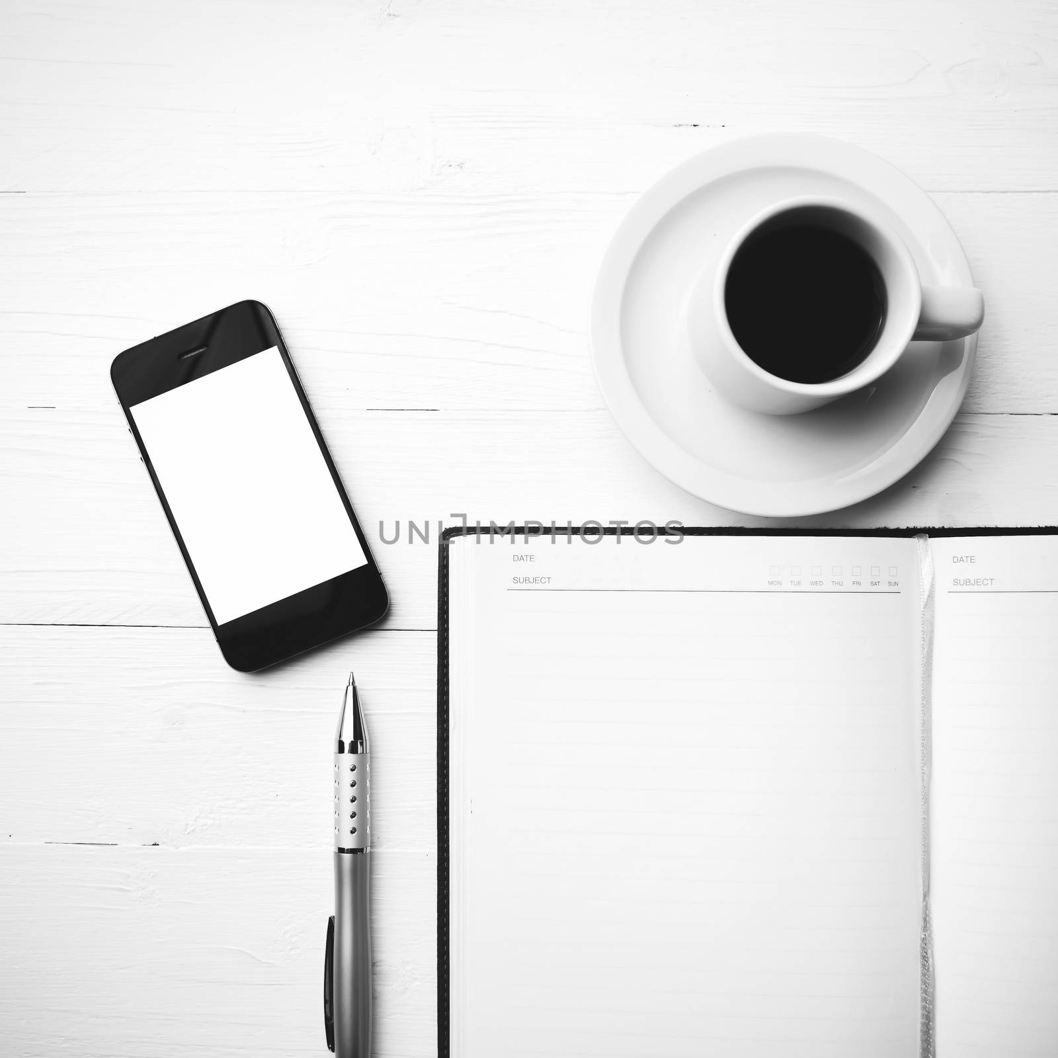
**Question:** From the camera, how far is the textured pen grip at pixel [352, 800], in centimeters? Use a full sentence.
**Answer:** Looking through the camera, the textured pen grip at pixel [352, 800] is about 34.5 cm away.

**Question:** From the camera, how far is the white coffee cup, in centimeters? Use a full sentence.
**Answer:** Looking through the camera, the white coffee cup is about 30.5 cm away.

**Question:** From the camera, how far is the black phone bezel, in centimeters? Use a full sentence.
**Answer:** Looking through the camera, the black phone bezel is about 35.4 cm away.

